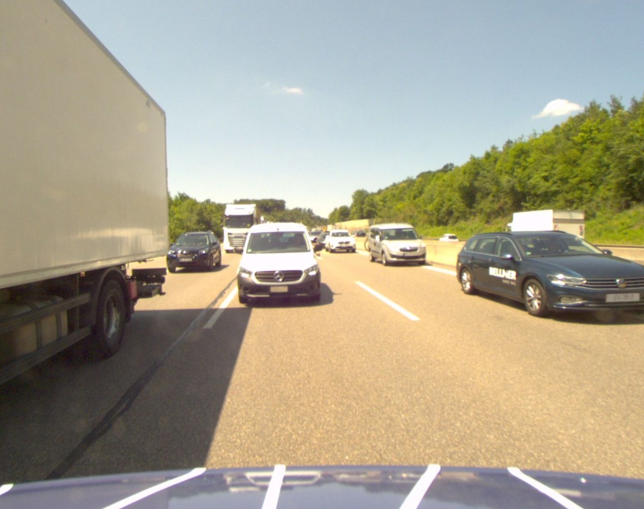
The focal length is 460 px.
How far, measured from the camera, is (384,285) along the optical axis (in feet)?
44.7

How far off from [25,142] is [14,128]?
169 mm

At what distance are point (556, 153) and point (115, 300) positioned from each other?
7652 cm

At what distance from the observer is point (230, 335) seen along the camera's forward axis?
745cm

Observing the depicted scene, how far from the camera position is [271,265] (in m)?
9.96

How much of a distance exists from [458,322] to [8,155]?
722 cm

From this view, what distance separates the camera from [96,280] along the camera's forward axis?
509cm

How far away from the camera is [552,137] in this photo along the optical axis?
226 feet

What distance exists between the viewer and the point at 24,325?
389 cm

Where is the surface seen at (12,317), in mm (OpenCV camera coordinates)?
(-2941, 593, 4068)

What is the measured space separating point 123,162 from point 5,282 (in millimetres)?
3187

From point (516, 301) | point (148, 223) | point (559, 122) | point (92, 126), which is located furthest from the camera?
point (559, 122)

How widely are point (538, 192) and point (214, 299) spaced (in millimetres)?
70440

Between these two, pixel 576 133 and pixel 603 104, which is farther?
pixel 603 104

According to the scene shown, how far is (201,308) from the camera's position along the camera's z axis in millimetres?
10062

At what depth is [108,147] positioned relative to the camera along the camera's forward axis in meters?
5.58

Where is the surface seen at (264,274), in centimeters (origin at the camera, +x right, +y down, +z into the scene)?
(-122, 39, 922)

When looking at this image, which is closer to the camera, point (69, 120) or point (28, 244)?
point (28, 244)

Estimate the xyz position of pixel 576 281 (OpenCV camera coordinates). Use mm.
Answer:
(4010, 411, 7752)

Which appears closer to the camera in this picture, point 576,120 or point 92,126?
point 92,126

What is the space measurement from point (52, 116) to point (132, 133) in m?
2.47

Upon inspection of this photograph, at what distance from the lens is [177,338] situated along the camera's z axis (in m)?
7.28

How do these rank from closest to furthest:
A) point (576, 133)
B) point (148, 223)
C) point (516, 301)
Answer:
point (148, 223) → point (516, 301) → point (576, 133)
